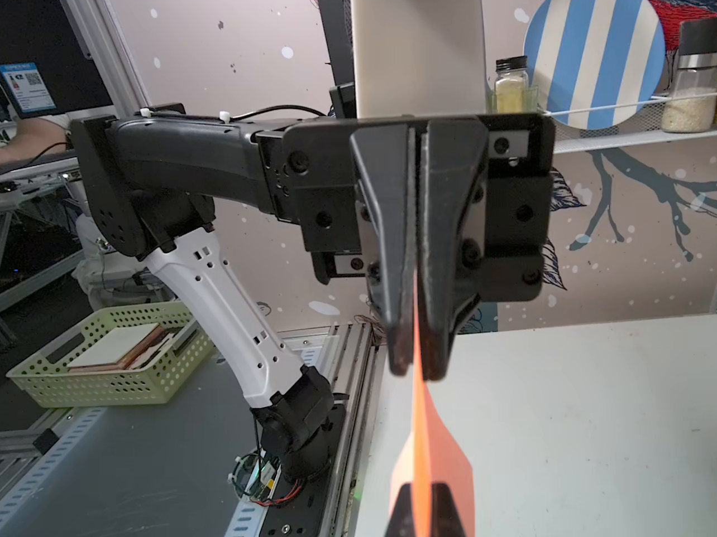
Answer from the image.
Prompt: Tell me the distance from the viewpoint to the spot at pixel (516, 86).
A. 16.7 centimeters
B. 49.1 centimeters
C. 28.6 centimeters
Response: B.

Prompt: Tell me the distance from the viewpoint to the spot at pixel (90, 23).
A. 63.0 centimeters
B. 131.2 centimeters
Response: A.

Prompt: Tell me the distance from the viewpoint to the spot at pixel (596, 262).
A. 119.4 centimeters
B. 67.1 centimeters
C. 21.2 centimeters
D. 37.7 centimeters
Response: B.

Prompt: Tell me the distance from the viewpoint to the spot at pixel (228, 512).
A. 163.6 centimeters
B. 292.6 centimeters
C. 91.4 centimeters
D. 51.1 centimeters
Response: D.

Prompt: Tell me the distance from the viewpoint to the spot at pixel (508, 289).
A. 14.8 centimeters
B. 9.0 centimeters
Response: A.

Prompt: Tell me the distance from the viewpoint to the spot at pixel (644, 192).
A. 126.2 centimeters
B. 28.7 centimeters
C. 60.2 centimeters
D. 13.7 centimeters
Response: C.

